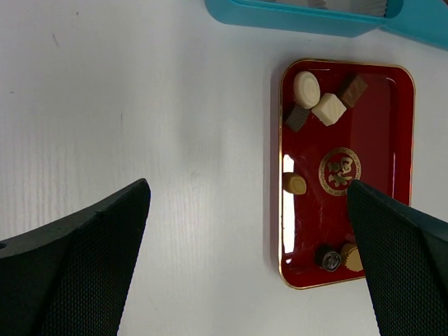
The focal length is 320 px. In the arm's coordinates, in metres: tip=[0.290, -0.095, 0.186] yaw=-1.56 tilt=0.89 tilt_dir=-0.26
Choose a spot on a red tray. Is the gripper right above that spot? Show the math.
Red tray: at (371, 139)
Spot straight below the gripper: (194, 162)
Error right in the picture ≈ 0.201 m
Error up in the picture ≈ 0.021 m
Picture right, in the arm's axes = (cos(yaw), sin(yaw)) = (cos(-1.56), sin(-1.56)) = (0.011, -1.000)
Picture up, in the arm's axes = (-sin(yaw), cos(yaw)) = (1.000, 0.011)
Move = error right × picture right + error up × picture up = 0.201 × (0.011, -1.000) + 0.021 × (1.000, 0.011) = (0.023, -0.201) m
Target = tip + move = (0.290, -0.095) + (0.023, -0.201) = (0.313, -0.296) m
Distance to move = √(0.023² + (-0.201)²) = 0.202 m
Lined up (within 0.02 m)? 0.202 ≥ 0.02, so no
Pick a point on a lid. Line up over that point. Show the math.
Lid: at (417, 15)
Spot straight below the gripper: (194, 162)
Error right in the picture ≈ 0.264 m
Error up in the picture ≈ 0.169 m
Picture right, in the arm's axes = (cos(yaw), sin(yaw)) = (cos(-1.56), sin(-1.56)) = (0.011, -1.000)
Picture up, in the arm's axes = (-sin(yaw), cos(yaw)) = (1.000, 0.011)
Move = error right × picture right + error up × picture up = 0.264 × (0.011, -1.000) + 0.169 × (1.000, 0.011) = (0.172, -0.262) m
Target = tip + move = (0.290, -0.095) + (0.172, -0.262) = (0.462, -0.357) m
Distance to move = √(0.172² + (-0.262)²) = 0.313 m
Lined up before moving (within 0.02 m)? 0.313 ≥ 0.02, so no
